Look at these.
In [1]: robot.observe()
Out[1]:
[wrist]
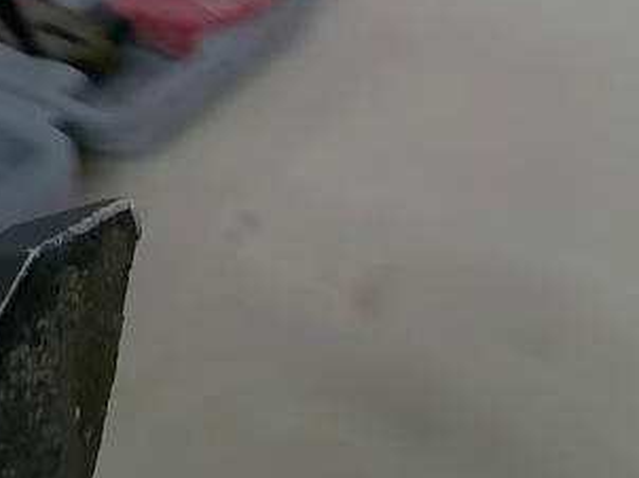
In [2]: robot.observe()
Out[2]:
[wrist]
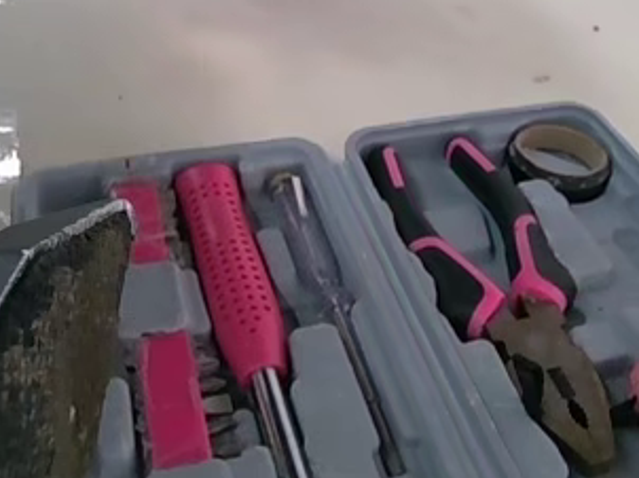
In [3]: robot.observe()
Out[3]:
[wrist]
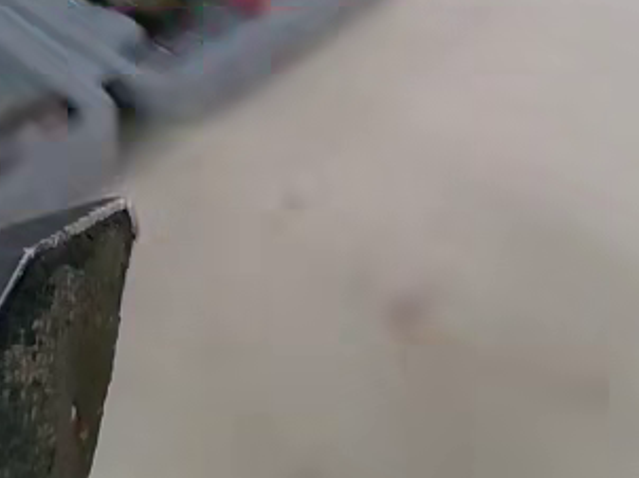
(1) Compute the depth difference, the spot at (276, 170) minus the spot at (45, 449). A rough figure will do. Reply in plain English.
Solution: From the viewpoint, the spot at (276, 170) is farther than the spot at (45, 449) by approximately 15 centimetres.
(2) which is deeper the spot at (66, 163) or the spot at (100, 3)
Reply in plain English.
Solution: For the spot at (66, 163) versus the spot at (100, 3), the deeper object is the spot at (100, 3).
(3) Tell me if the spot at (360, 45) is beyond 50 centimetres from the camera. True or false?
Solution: false
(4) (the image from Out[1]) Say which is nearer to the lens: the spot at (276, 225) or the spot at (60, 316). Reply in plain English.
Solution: From the camera's viewpoint, the closer of the spot at (276, 225) and the spot at (60, 316) is the spot at (60, 316).
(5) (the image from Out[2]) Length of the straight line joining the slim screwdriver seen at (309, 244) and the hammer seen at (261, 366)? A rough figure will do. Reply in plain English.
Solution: The hammer seen at (261, 366) lies at a distance from the slim screwdriver seen at (309, 244) of about 6 centimetres.
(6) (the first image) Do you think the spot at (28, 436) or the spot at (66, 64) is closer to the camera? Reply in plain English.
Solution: The spot at (28, 436) and the spot at (66, 64) differ in depth, and the closer of them is the spot at (28, 436).
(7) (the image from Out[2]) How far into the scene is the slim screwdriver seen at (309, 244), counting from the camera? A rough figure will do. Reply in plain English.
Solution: The distance between the camera and the slim screwdriver seen at (309, 244) comes out to 30 centimetres.
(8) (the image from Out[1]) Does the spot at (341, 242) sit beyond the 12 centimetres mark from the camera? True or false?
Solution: true
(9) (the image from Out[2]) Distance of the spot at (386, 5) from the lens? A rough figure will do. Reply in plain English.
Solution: Relative to the camera, the spot at (386, 5) sits at a depth of 46 centimetres.
